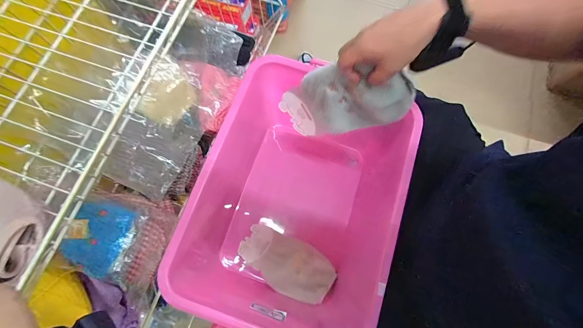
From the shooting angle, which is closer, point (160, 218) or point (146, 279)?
point (146, 279)

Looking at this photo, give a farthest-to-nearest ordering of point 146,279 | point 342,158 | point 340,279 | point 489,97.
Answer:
point 489,97 > point 342,158 > point 340,279 > point 146,279

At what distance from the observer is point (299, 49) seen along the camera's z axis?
4.677 ft

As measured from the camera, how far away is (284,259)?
2.394ft

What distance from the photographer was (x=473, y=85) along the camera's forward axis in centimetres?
129.8

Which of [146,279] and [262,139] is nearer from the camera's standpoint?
[146,279]

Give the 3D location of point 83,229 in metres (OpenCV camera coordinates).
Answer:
(-0.455, 0.143, 0.591)

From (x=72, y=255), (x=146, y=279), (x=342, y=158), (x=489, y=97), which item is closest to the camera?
(x=146, y=279)

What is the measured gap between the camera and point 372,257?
0.743 metres

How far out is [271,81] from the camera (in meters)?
0.636

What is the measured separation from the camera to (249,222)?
32.37 inches

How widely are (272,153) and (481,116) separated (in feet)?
3.926

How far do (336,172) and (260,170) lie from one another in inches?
9.56

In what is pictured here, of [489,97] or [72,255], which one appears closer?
[72,255]

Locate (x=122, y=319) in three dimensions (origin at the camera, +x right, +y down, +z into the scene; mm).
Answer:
(-325, 300, 523)

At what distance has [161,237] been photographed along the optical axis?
1.937 ft

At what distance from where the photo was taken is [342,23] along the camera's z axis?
4.384ft

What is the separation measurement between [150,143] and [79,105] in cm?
18.9

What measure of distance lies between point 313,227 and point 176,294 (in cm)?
42.1

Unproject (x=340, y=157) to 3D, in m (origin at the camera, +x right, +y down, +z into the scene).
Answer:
(0.154, -0.021, 0.852)

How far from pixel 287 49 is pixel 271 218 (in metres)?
0.979

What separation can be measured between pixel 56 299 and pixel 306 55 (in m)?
1.077

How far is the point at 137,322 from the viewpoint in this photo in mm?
517
